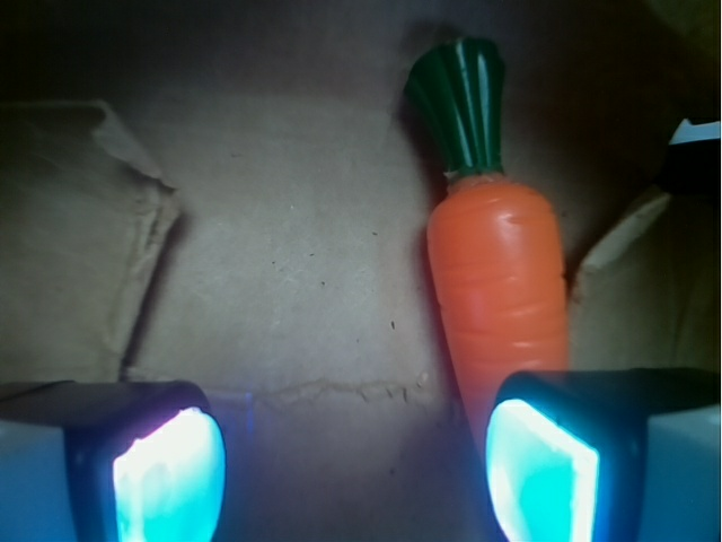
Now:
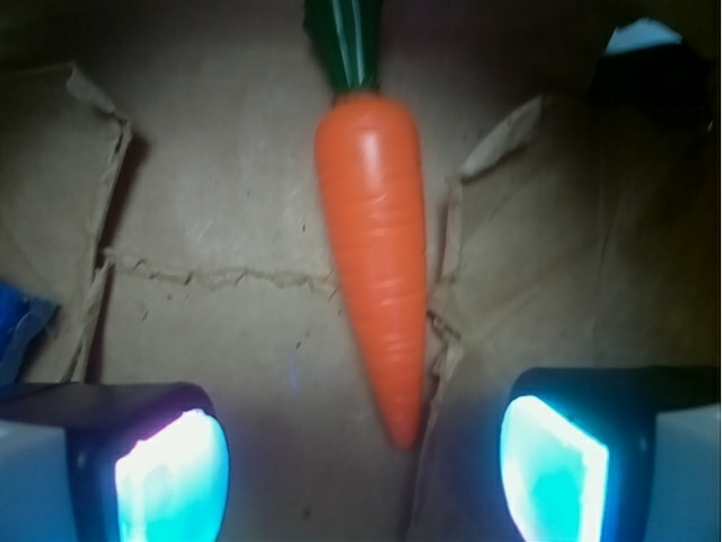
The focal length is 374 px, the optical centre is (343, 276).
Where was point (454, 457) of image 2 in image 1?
out of view
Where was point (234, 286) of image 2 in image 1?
[309, 405]
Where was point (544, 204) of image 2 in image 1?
[631, 289]
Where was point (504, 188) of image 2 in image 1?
[601, 273]
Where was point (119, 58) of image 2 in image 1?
[145, 99]
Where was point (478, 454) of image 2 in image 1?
out of view
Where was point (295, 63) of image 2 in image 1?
[376, 127]
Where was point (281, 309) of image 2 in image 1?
[370, 430]
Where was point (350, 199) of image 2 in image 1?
[492, 302]
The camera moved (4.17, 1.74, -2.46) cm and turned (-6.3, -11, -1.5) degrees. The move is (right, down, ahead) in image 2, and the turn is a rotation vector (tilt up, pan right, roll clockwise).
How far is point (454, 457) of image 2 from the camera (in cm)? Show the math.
Match in image 1: out of view, so can't triangulate
Estimated depth ≈ 10.9 cm
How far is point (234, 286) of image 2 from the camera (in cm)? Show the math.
Match in image 1: (309, 405)
Lens distortion: small
Corrected for the turn = (309, 405) rotated by (6.3, 11, 1.5) degrees = (378, 360)
Parallax in x = 378 - 234 = 144 px
Pixels from centre = 378 - 343 = 35 px
Depth = (focal length * move right - pixels from centre * move ahead) / parallax = (374 * 4.17 - 35 * (-2.46)) / 144 = (1559.58 - (-86.1)) / 144 = 1645.68 / 144 = 11.4 cm
